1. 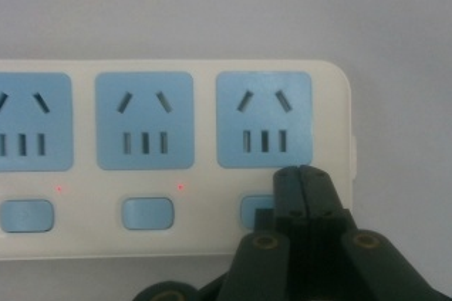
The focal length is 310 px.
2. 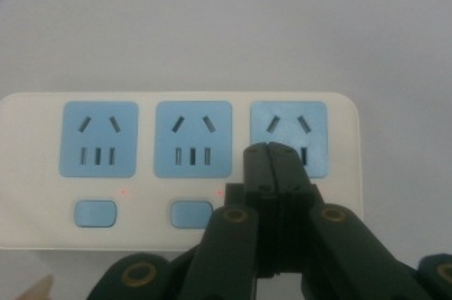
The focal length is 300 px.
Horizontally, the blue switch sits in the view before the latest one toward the left.
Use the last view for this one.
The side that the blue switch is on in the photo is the left.
